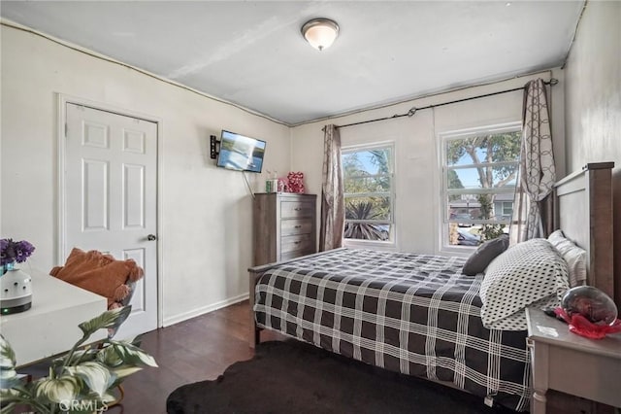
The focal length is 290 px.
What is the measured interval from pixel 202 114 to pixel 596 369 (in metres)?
3.68

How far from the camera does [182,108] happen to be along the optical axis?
10.4 feet

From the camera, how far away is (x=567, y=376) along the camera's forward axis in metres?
1.03

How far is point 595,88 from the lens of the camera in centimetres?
178

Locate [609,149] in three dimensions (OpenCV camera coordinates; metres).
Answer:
(1.61, -0.31, 1.54)

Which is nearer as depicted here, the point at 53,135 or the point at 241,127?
the point at 53,135

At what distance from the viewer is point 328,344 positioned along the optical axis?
6.88ft

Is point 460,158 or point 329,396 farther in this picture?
point 460,158

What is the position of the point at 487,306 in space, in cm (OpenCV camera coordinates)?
(96, 54, 155)

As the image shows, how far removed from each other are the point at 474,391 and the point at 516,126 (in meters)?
2.73

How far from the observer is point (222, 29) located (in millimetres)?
2197

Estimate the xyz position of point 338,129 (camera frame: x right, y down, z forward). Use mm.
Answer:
(404, -1128, 4203)

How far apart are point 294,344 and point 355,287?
2.98 feet

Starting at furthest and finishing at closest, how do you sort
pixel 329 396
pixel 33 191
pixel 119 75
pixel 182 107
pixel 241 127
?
pixel 241 127, pixel 182 107, pixel 119 75, pixel 33 191, pixel 329 396

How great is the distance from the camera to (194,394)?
1.82 meters

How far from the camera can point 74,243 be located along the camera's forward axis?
2398mm

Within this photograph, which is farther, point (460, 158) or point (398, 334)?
point (460, 158)

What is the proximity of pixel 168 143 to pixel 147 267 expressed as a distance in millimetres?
1301

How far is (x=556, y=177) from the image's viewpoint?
274cm

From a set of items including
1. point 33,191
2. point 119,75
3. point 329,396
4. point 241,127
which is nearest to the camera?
point 329,396

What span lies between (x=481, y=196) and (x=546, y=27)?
1668 millimetres

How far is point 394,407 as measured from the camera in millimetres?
1716

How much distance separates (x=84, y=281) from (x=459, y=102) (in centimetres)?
381
